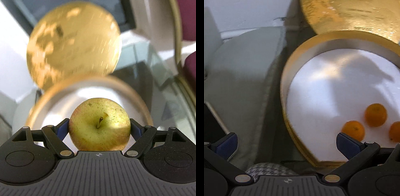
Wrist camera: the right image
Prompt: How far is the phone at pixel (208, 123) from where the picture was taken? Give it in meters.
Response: 0.299 meters

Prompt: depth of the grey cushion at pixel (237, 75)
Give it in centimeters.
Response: 37.1 centimeters

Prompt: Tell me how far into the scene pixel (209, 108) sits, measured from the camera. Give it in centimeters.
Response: 31.6 centimeters

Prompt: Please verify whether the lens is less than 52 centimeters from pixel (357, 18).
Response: Yes

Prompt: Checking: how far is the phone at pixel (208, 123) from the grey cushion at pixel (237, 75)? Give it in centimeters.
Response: 14.5 centimeters

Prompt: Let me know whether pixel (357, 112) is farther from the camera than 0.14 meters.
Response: Yes

